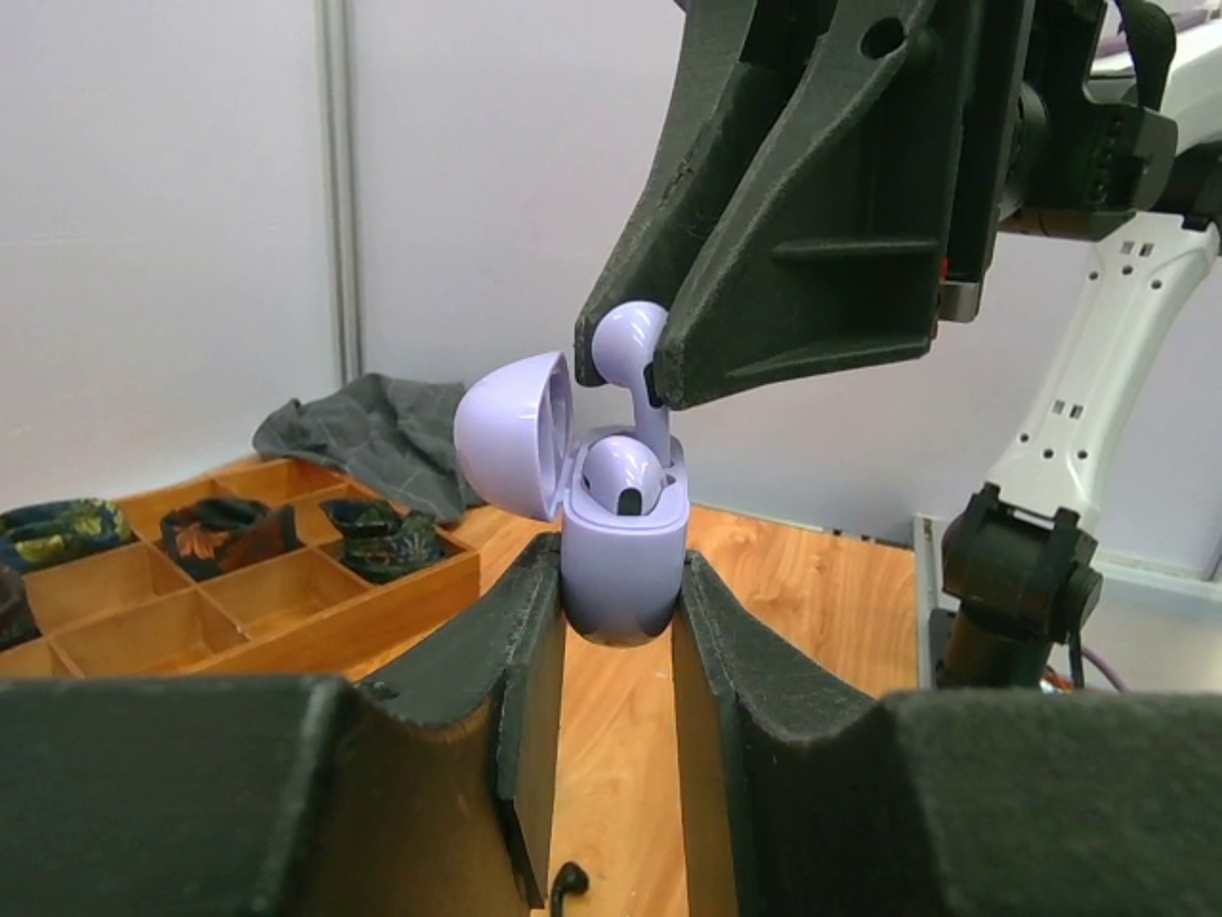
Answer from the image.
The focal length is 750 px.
**Find the true width of the lilac earbud at (x=621, y=472). [mm] A rough figure will do. Format: JSON**
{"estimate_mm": 13}

**Compute the depth of the lilac earbud at (x=621, y=472) in camera coordinates. [mm] A rough figure will do. Format: JSON**
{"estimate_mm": 114}

**At what distance from the camera does the lilac case at (x=520, y=457) appear, in mm? A rough figure will do. Format: JSON**
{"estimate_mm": 113}

